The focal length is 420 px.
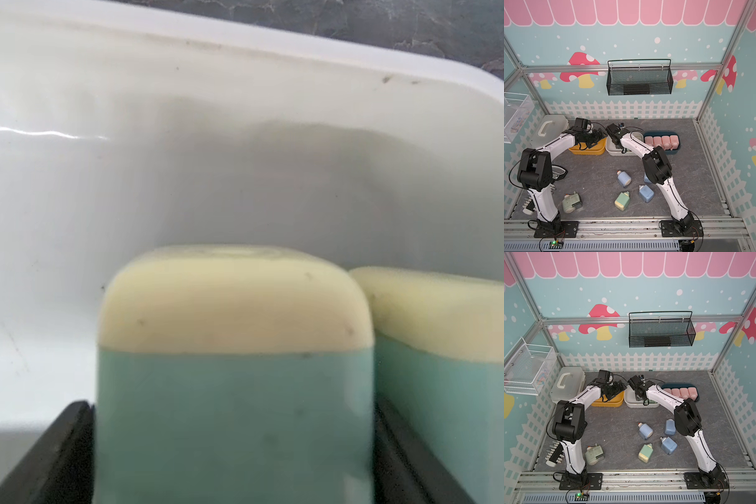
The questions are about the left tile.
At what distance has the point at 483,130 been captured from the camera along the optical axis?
12.6 centimetres

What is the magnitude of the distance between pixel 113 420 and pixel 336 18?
177 millimetres

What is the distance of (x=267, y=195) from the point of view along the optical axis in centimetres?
16.9

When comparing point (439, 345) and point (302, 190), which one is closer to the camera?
point (439, 345)

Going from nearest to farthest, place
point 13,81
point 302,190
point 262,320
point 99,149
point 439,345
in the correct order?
point 262,320
point 439,345
point 13,81
point 99,149
point 302,190

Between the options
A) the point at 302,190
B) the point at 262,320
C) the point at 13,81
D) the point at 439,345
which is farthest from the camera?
the point at 302,190

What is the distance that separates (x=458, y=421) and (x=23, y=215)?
0.462 ft

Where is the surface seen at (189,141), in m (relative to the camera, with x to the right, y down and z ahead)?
(-0.025, -0.041, 0.159)

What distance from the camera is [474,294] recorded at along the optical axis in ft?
0.329

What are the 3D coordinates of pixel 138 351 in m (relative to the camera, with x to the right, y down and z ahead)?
(-0.019, 0.015, 0.072)

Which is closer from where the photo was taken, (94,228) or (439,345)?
(439,345)

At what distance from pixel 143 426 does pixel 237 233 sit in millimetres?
100

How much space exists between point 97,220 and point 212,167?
0.156 ft

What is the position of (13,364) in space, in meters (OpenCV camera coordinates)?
(-0.082, 0.035, 0.144)

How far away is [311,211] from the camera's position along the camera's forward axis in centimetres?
17.4

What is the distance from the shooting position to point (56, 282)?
14.7cm

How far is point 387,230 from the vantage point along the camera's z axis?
0.185 metres

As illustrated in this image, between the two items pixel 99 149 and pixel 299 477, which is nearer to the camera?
pixel 299 477

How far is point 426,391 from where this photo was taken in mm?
97

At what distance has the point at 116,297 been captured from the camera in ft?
0.245

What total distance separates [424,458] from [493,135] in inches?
3.50

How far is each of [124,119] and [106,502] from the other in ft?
0.380

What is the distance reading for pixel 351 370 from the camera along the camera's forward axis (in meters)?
0.080
